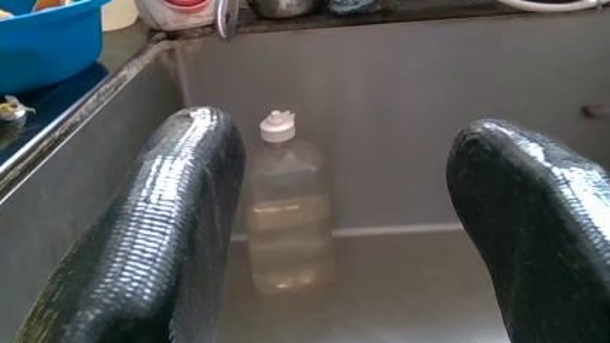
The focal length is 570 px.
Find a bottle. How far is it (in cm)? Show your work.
Position in the image: (288, 209)
Edges: (249, 203), (328, 197)
Span in pixels = sqrt((328 - 249)**2 + (203 - 197)**2) = 79 px
Actual span ~ 7.2 cm
Distance = focal length * actual span / span in pixels = 570 * 7.2 / 79 = 51.9 cm
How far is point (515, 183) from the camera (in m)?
0.078
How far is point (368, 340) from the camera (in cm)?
46.1
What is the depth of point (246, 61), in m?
0.523
